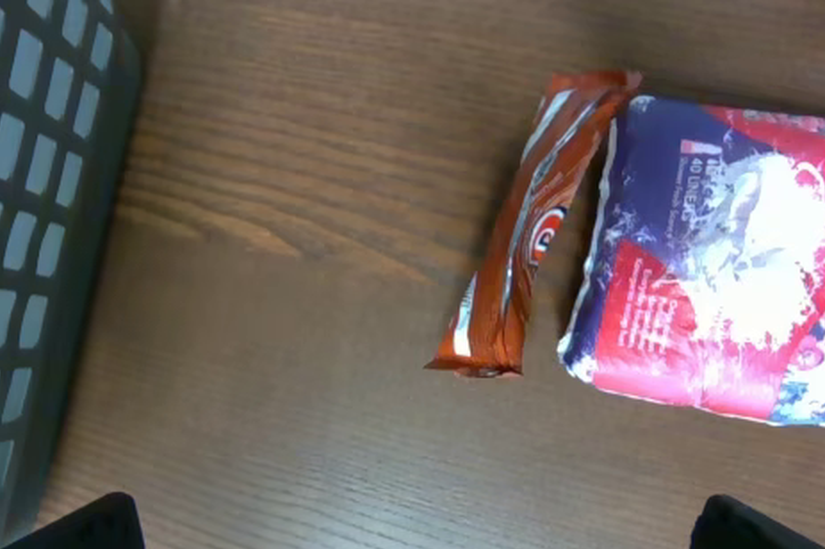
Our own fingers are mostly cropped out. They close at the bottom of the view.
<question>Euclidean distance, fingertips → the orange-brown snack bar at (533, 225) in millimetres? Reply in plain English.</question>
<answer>Measured from the fingertips, the orange-brown snack bar at (533, 225) is 221 millimetres away.</answer>
